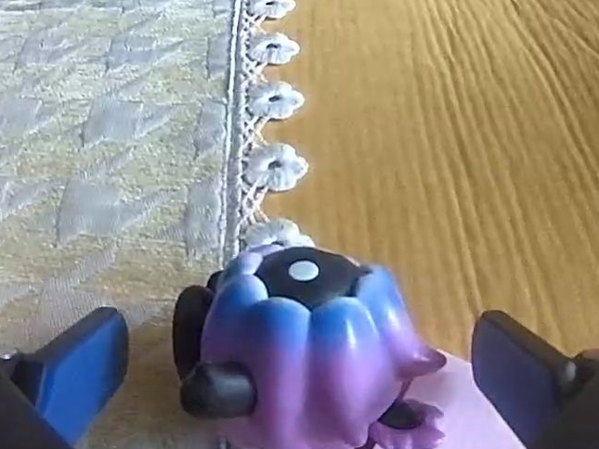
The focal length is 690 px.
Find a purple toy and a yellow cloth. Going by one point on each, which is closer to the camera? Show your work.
Purple toy: pixel (299, 344), depth ≈ 12.6 cm
Yellow cloth: pixel (495, 134), depth ≈ 24.0 cm
Compare the depths: 12.6 < 24.0
Answer: purple toy
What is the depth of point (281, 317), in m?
0.129
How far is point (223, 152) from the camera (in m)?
0.236
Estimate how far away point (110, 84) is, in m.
0.267
